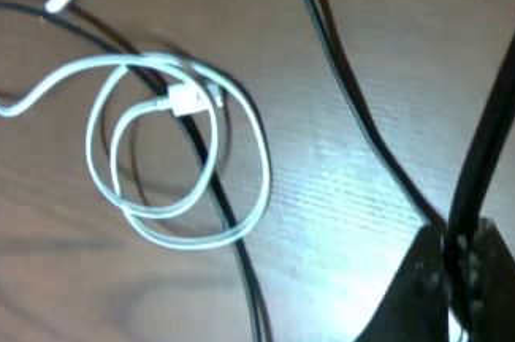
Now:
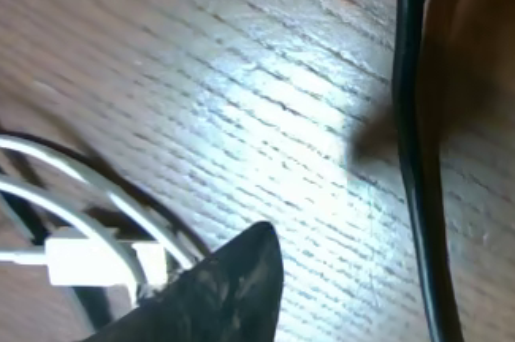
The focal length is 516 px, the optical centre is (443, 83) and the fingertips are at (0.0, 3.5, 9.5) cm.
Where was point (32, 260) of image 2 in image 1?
[163, 105]
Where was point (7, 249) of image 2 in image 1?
[151, 100]
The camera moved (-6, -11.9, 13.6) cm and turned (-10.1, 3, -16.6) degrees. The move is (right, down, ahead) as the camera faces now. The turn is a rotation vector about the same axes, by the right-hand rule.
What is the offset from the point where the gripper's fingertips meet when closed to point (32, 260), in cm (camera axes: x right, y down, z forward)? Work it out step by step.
Match in image 1: (163, 105)
Lens distortion: small
With the camera's turn undone = (163, 105) rotated by (10.1, -3, 16.6) degrees = (140, -76)
Shift in y = -76 − 260 = -336 px
Pixels from centre = -76 − 83 = -159 px
Depth = (focal length × move down − pixels from centre × move ahead) ÷ shift = (516 × (-11.9) − (-159) × 13.6) ÷ (-336) = (-6140.4 − (-2162.4)) ÷ (-336) = -3978 ÷ (-336) = 11.8 cm
Right of the camera = (x − centre x) × depth ÷ focal length = (32 − 443) × 11.8 ÷ 516 = -9.4 cm
Down from the camera = (y − centre y) × depth ÷ focal length = (260 − 83) × 11.8 ÷ 516 = 4.0 cm
From the fingertips = (right, down, depth) − fingertips = (-9.4, 4.0, 11.8) − (0.0, 3.5, 9.5) = (-9.4, 0.5, 2.3) cm
Between the fingers? no
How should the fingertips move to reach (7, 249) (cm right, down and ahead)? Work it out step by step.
Match in image 1: (151, 100)
Lens distortion: small
With the camera's turn undone = (151, 100) rotated by (10.1, -3, 16.6) degrees = (128, -85)
Shift in y = -85 − 249 = -334 px
Pixels from centre = -85 − 83 = -168 px
Depth = (focal length × move down − pixels from centre × move ahead) ÷ shift = (516 × (-11.9) − (-168) × 13.6) ÷ (-334) = (-6140.4 − (-2284.8)) ÷ (-334) = -3855.6 ÷ (-334) = 11.5 cm
Right of the camera ≈ -9.9 cm
Down from the camera ≈ 3.8 cm
From the fingertips = (right, down, depth) − fingertips = (-9.9, 3.8, 11.5) − (0.0, 3.5, 9.5) = (-9.9, 0.3, 2.0) cm
Between the fingers? no
